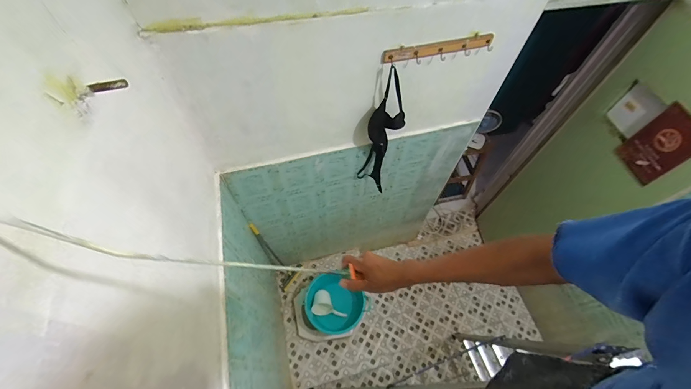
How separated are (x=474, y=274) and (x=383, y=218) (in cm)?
155.6

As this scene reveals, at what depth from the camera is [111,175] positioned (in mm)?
525

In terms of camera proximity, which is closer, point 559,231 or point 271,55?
point 559,231

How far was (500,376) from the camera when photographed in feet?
2.229

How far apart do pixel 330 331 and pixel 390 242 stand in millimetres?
894

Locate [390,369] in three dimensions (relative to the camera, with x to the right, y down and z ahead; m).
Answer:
(0.313, 1.228, 2.064)

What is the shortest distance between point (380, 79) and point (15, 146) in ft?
3.117

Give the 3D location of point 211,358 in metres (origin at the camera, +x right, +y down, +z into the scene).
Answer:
(-0.359, 0.440, 0.791)

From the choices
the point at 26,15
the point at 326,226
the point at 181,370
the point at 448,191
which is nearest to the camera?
the point at 26,15

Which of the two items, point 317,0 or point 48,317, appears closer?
point 48,317

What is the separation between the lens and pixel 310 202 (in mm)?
1609

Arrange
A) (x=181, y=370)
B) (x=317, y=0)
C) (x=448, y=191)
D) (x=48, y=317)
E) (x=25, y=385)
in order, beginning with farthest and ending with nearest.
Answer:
(x=448, y=191) → (x=317, y=0) → (x=181, y=370) → (x=48, y=317) → (x=25, y=385)

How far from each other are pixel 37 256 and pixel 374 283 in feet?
1.480

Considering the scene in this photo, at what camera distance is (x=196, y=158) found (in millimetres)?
1055

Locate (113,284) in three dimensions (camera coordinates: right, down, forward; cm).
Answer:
(-35.7, 13.8, 45.3)

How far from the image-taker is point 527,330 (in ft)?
7.585

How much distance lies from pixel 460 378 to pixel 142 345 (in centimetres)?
229.7

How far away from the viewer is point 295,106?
1.055m

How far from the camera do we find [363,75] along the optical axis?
1.026m

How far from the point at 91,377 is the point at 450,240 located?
2635 mm

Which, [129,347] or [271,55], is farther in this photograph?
[271,55]

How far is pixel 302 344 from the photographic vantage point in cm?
201.9

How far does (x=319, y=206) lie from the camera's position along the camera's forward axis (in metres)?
1.668
